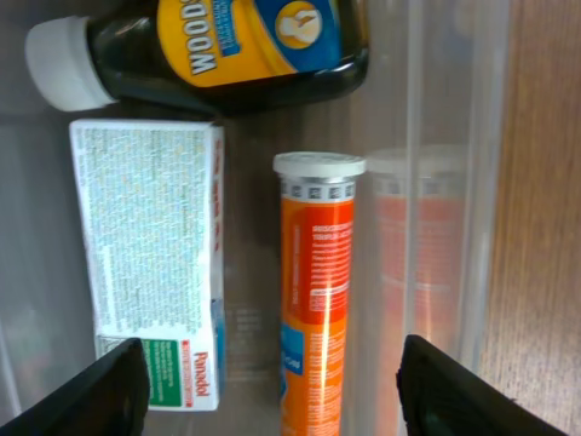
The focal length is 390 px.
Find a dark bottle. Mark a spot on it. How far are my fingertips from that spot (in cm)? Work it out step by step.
Where the fingertips would meet: at (274, 358), depth: about 9.5 cm
Dark bottle: at (218, 56), depth: about 12.7 cm
Forward = object depth - fingertip depth = 12.7 - 9.5 = 3.2 cm
Right of the fingertips: about -1.8 cm
Down from the fingertips: about -8.6 cm
Straight-line distance = sqrt(forward^2 + right^2 + down^2) = sqrt(3.2^2 + (-1.8)^2 + (-8.6)^2) = 9.4 cm
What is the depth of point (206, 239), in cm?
15.2
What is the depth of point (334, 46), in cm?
12.8
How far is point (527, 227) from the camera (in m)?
0.175
